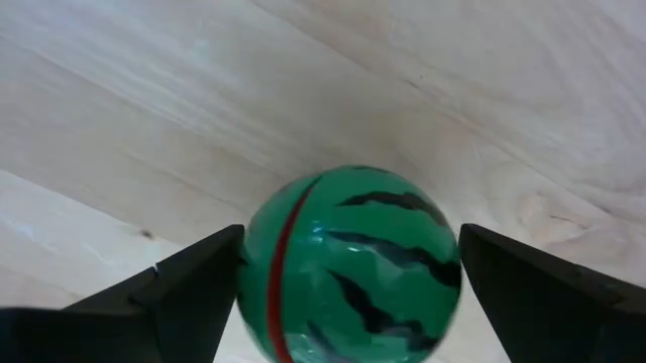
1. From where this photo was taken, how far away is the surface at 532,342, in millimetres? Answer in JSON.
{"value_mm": 76}
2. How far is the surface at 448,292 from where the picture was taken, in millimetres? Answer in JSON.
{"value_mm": 86}
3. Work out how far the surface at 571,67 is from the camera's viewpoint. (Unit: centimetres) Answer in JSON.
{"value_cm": 10.1}
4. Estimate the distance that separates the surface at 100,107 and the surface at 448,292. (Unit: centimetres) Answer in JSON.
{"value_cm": 12.3}
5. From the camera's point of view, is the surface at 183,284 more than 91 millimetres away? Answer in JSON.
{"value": false}
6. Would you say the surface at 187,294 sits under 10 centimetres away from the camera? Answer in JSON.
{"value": true}
